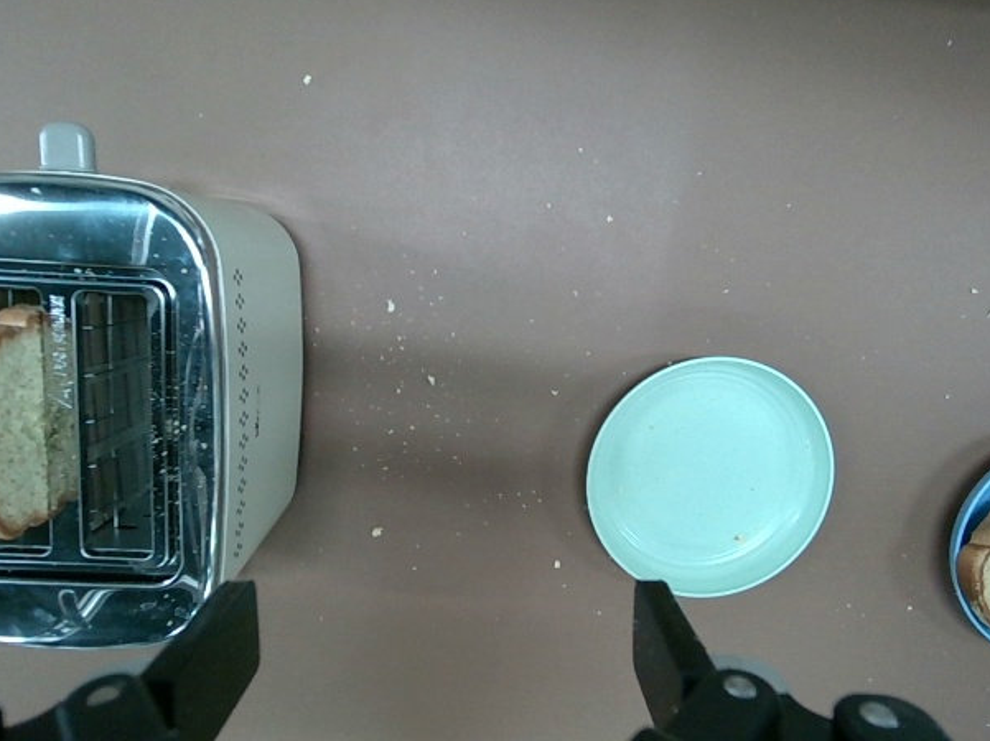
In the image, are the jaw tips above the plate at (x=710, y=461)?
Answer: no
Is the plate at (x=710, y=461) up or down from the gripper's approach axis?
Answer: down
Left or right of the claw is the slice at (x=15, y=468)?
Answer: left
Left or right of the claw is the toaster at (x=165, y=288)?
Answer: left
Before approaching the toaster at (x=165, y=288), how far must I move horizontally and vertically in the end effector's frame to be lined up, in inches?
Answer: left by 5.8 in / up by 3.2 in
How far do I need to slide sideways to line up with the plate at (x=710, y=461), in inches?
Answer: right by 7.5 in
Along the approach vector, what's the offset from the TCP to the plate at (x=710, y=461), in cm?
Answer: 35.3 cm
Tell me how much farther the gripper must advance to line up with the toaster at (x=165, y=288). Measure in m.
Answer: 0.152 m
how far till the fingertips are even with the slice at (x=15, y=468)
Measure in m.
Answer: 0.128 m
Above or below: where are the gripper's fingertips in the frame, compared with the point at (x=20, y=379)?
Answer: below
